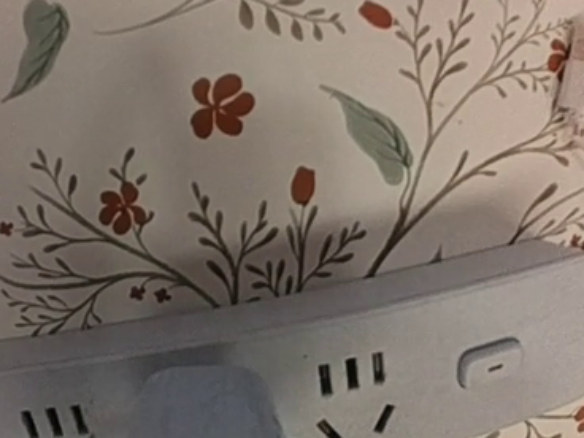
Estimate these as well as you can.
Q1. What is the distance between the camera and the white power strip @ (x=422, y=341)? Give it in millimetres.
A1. 123 millimetres

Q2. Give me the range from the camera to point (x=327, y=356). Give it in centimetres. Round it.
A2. 12 centimetres

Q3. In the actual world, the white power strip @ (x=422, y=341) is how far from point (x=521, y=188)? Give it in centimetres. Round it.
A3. 6 centimetres

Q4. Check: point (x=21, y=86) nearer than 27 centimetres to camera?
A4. yes

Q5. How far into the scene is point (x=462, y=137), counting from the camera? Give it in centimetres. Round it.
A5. 14 centimetres

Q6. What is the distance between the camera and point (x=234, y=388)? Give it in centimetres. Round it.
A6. 9 centimetres

